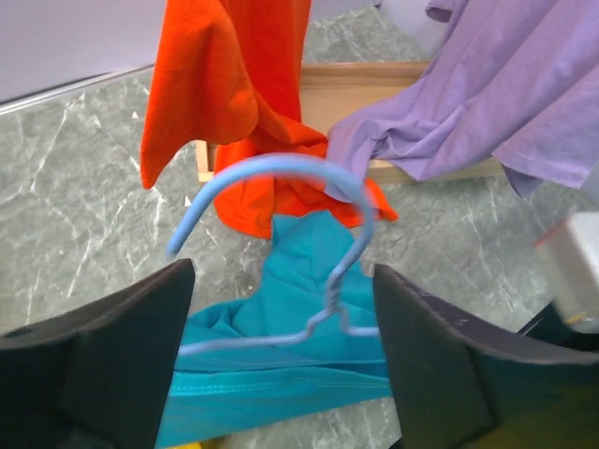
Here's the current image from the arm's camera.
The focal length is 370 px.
- the lilac shirt at pixel (508, 91) horizontal side vs hand: right
- the lilac shirt at pixel (508, 91) offset from fingertips along pointing direction: 0.326 m
